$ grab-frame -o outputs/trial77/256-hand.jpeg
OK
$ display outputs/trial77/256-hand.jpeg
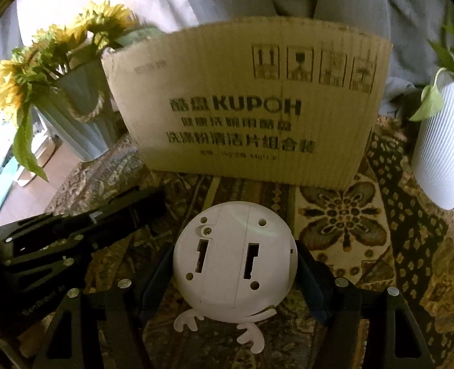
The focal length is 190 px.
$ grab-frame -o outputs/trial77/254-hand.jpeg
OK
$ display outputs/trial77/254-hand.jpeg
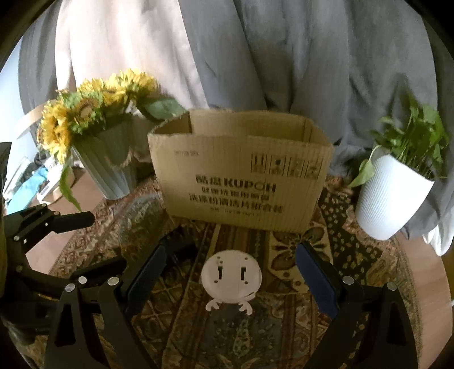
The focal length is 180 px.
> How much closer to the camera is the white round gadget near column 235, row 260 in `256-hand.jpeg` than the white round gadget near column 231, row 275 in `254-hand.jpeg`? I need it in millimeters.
92 millimetres.
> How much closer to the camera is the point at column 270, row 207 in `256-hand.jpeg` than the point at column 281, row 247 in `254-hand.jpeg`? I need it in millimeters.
67 millimetres.
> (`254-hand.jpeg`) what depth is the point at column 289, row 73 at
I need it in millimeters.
252 millimetres.
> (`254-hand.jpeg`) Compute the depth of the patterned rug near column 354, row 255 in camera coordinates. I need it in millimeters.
214 millimetres.
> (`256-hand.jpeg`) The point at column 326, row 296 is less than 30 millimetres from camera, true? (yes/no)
No.
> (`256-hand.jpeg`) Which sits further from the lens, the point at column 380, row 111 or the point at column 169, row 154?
The point at column 380, row 111.
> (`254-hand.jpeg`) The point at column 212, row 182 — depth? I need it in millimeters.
221 millimetres.
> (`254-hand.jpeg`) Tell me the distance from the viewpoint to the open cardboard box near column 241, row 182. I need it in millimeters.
211 millimetres.
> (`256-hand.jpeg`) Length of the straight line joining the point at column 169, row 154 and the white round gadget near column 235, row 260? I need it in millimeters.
143 millimetres.
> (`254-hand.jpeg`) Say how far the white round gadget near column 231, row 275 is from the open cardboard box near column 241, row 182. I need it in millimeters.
110 millimetres.
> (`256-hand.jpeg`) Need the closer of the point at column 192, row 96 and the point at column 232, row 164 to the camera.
The point at column 192, row 96.
